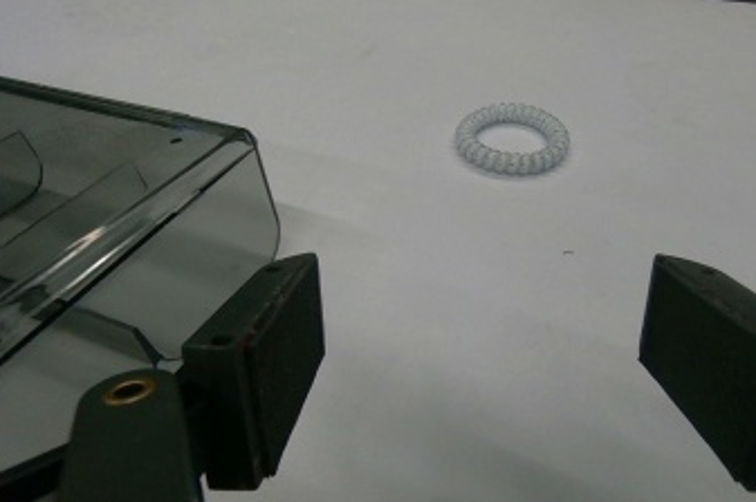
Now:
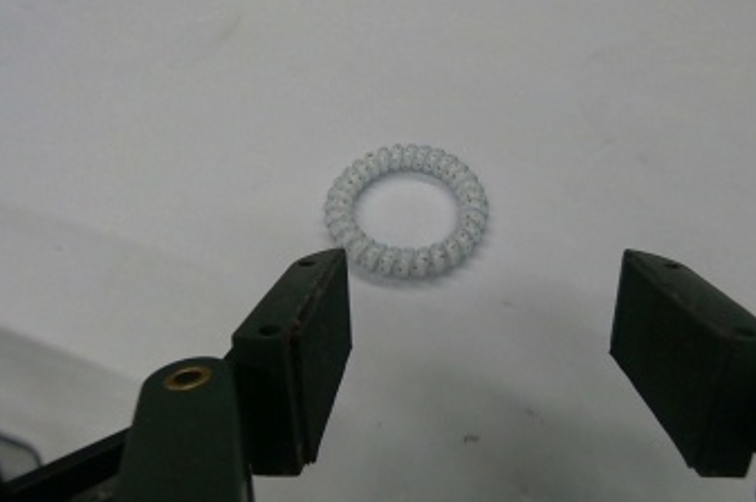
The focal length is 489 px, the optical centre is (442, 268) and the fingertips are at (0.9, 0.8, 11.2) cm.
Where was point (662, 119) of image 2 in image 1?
[691, 100]
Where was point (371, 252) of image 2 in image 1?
[490, 155]
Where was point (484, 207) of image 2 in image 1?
[567, 141]
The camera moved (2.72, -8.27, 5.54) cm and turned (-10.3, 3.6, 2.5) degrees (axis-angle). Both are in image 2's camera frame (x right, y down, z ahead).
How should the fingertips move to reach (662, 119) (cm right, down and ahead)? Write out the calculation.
In image 1: (691, 100)
Lens distortion: small
Without the rotation = (691, 100) rotated by (10.3, -3.6, -2.5) degrees = (663, -10)
Disparity in y = -10 − 119 = -129 px
Pixels from centre = -10 − 268 = -278 px
Depth = (focal length × move down − pixels from centre × move ahead) / disparity = (489 × (-8.27) − (-278) × 5.54) / (-129) = (-4044.03 − (-1540.12)) / (-129) = -2503.91 / (-129) = 19.4 cm
Right of the camera = (x − centre x) × depth / focal length = (662 − 442) × 19.4 / 489 = 8.7 cm
Down from the camera = (y − centre y) × depth / focal length = (119 − 268) × 19.4 / 489 = -5.9 cm
From the fingertips = (right, down, depth) − fingertips = (8.7, -5.9, 19.4) − (0.9, 0.8, 11.2) = (7.8, -6.7, 8.2) cm
If I closed now, would that point be between the fingertips? no
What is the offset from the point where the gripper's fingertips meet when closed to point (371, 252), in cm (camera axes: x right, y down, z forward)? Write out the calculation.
In image 1: (490, 155)
Lens distortion: small
Without the rotation = (490, 155) rotated by (10.3, -3.6, -2.5) degrees = (454, 56)
Disparity in y = 56 − 252 = -196 px
Pixels from centre = 56 − 268 = -212 px
Depth = (focal length × move down − pixels from centre × move ahead) / disparity = (489 × (-8.27) − (-212) × 5.54) / (-196) = (-4044.03 − (-1174.48)) / (-196) = -2869.55 / (-196) = 14.6 cm
Right of the camera = (x − centre x) × depth / focal length = (371 − 442) × 14.6 / 489 = -2.1 cm
Down from the camera = (y − centre y) × depth / focal length = (252 − 268) × 14.6 / 489 = -0.5 cm
From the fingertips = (right, down, depth) − fingertips = (-2.1, -0.5, 14.6) − (0.9, 0.8, 11.2) = (-3.0, -1.3, 3.4) cm
If I closed now, would that point be between the fingertips? no
